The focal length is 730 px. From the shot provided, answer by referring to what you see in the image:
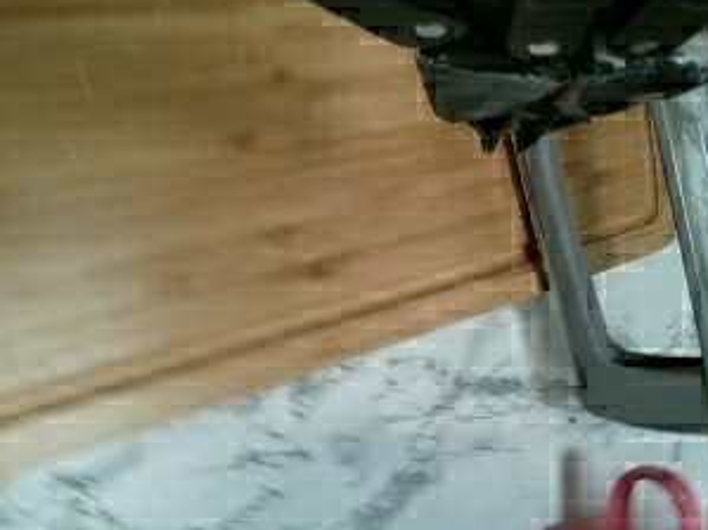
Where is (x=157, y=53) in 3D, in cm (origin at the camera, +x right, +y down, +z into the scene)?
(-6.5, -7.0, 24.6)

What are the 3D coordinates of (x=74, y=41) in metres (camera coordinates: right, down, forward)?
(-0.088, -0.070, 0.234)

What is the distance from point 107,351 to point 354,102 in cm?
12.8

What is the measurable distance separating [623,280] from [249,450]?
0.217 metres

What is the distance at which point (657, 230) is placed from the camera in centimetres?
36.4

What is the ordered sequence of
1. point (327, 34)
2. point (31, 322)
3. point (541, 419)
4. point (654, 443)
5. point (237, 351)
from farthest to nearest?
1. point (654, 443)
2. point (541, 419)
3. point (327, 34)
4. point (237, 351)
5. point (31, 322)

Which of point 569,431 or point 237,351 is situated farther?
point 569,431

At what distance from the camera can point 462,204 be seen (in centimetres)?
30.4

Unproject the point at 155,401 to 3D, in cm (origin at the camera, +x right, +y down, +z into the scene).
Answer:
(-6.5, 4.4, 24.1)

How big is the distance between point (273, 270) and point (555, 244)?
0.124 metres

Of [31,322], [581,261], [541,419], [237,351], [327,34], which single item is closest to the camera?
[31,322]

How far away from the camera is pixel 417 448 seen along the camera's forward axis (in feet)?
1.008

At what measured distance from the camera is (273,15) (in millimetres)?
268

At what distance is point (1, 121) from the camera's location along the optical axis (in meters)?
0.223

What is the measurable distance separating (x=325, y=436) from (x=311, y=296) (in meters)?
0.059

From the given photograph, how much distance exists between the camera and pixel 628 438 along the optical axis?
37.2cm

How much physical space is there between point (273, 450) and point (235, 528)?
0.030m

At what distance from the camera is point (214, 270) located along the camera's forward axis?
9.89 inches

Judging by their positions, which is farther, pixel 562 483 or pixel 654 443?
pixel 654 443

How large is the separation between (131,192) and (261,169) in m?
0.046

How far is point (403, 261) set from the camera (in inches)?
11.31

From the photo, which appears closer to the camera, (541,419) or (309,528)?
(309,528)

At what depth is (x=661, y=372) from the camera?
0.964 feet
